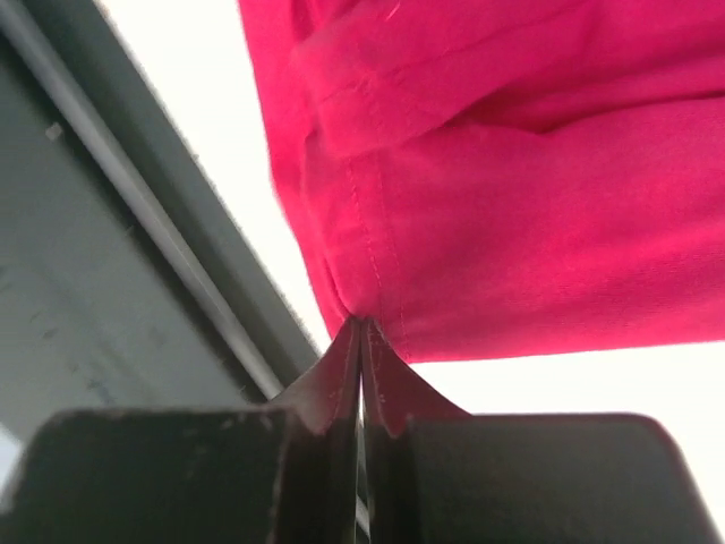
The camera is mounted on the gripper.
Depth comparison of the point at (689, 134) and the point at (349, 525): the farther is the point at (689, 134).
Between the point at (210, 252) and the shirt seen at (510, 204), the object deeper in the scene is the point at (210, 252).
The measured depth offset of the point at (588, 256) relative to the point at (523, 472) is 97 millimetres.
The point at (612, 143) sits 114 millimetres from the camera.
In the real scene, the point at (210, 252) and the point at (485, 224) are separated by 91 millimetres, point to point.
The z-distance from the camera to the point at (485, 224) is 125 millimetres.
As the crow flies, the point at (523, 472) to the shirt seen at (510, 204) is 101 millimetres.
